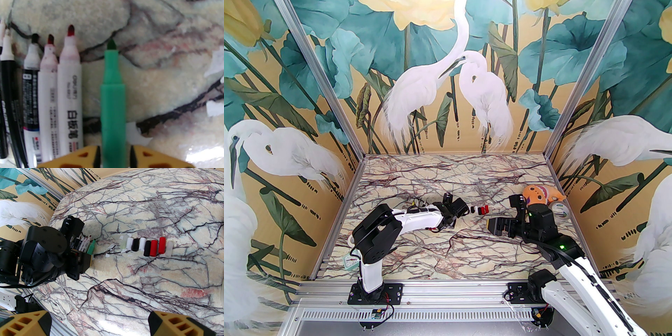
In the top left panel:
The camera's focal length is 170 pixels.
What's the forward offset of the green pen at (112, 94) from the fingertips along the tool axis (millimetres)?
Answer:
16 millimetres
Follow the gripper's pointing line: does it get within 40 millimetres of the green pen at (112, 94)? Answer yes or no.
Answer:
yes
